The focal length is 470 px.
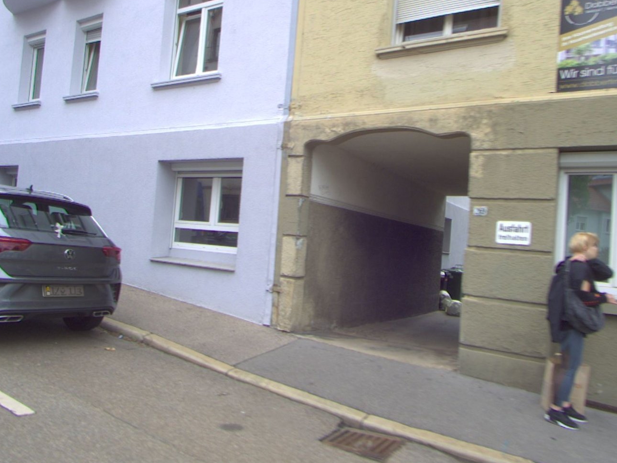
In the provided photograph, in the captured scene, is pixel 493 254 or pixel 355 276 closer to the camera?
pixel 493 254

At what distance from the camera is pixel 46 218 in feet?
20.2

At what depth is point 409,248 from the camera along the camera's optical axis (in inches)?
400

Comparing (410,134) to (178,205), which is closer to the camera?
(410,134)

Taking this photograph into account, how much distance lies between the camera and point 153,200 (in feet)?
26.2

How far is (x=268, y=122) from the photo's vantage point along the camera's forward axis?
6835 mm

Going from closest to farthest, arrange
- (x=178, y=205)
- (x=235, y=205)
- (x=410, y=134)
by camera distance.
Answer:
1. (x=410, y=134)
2. (x=178, y=205)
3. (x=235, y=205)

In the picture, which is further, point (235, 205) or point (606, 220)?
point (235, 205)

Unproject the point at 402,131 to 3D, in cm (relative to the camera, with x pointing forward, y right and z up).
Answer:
(588, 118, 121)

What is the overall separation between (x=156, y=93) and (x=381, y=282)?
5.24 metres

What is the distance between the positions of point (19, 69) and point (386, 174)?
8.58 m

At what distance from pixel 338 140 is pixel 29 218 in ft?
12.3

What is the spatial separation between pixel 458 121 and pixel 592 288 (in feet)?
7.39

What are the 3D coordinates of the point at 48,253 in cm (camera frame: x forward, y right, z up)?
(466, -255, -20)

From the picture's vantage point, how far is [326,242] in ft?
23.2

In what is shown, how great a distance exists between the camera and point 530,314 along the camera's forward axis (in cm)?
486

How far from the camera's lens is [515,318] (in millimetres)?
4926

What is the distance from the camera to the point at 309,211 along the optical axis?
663 centimetres

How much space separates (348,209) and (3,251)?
478 centimetres

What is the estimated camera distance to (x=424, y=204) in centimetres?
1094

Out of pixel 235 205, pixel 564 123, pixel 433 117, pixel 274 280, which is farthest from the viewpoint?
pixel 235 205

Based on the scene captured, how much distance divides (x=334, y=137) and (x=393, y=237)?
12.1 feet

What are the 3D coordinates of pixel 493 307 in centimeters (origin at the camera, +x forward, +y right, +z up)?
(506, 199, -79)
